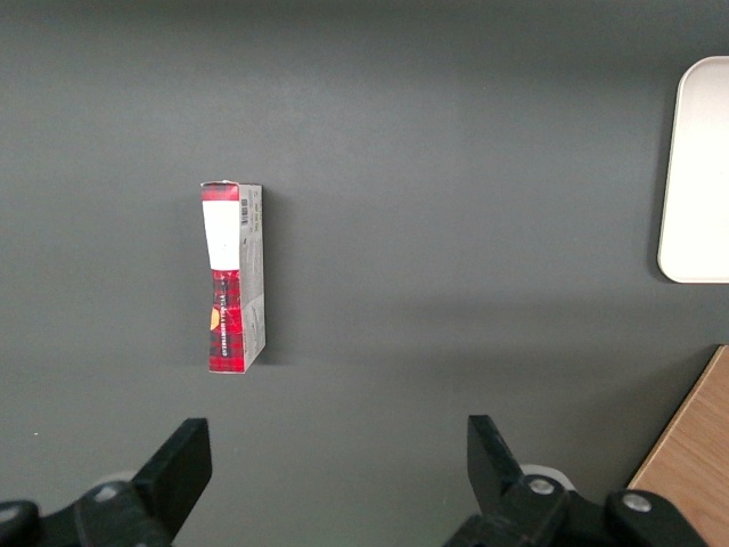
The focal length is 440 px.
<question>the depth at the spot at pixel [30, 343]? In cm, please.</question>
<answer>Somewhere near 56.6 centimetres.</answer>
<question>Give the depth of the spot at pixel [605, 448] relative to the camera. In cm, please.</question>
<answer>Maybe 60.1 centimetres.</answer>
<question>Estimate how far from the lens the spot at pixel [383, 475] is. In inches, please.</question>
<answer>23.9 inches.</answer>
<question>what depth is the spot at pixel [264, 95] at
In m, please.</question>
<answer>Depth: 0.513 metres.</answer>
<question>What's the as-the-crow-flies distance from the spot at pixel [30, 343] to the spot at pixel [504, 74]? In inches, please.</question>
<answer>Best guess: 26.6 inches.</answer>
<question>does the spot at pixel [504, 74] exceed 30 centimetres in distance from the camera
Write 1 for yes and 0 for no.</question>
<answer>1</answer>
